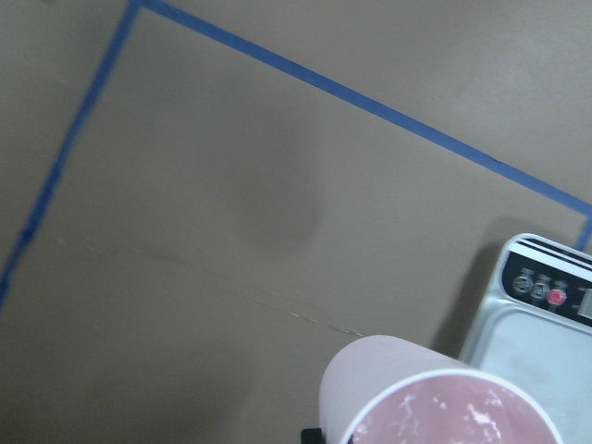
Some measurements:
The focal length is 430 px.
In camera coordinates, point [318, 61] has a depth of 33.1 centimetres.
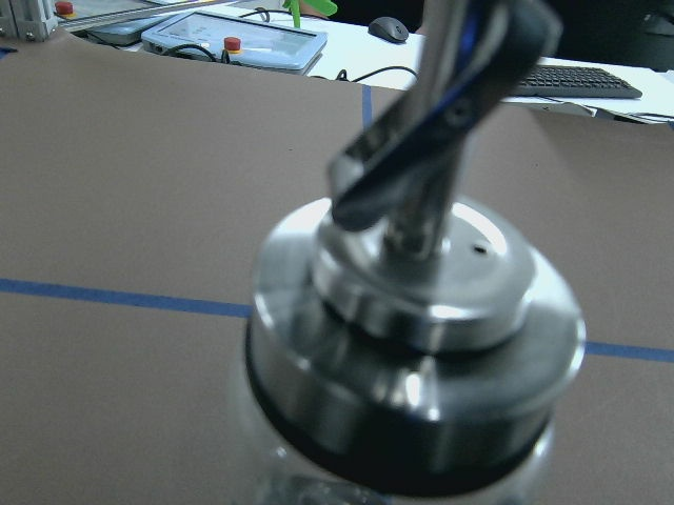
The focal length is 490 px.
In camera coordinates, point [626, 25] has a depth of 68.2 centimetres.
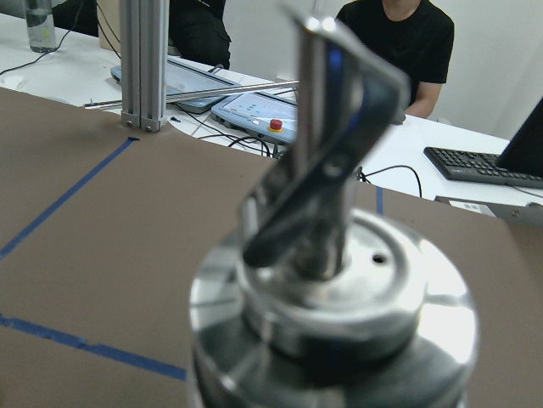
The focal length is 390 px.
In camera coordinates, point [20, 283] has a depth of 37.1 centimetres.
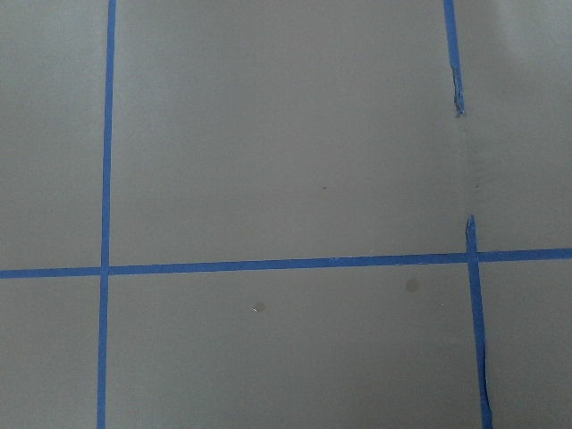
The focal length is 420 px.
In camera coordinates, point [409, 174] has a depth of 43.1 centimetres.
